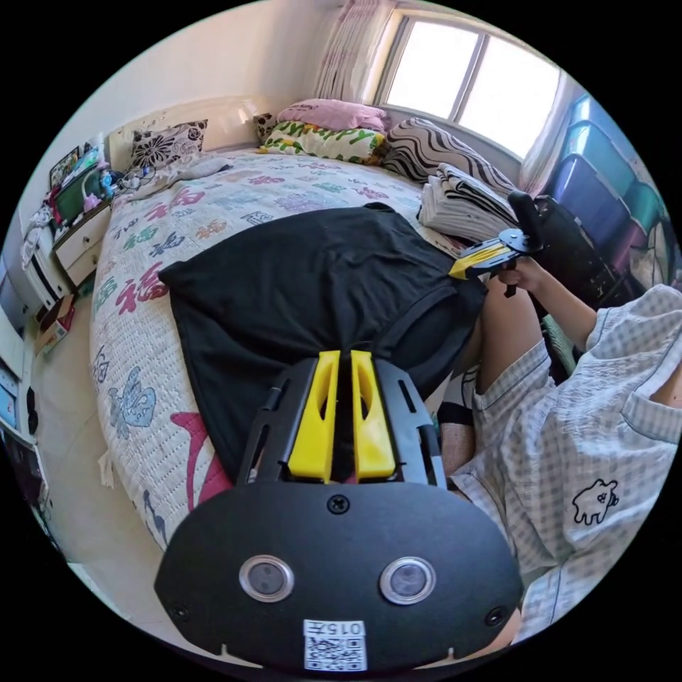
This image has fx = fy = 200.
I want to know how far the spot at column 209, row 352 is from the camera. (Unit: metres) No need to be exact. 0.18 metres
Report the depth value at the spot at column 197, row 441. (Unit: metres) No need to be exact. 0.13 metres
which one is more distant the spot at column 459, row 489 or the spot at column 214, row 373 the spot at column 459, row 489
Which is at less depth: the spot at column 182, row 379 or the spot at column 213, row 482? the spot at column 213, row 482
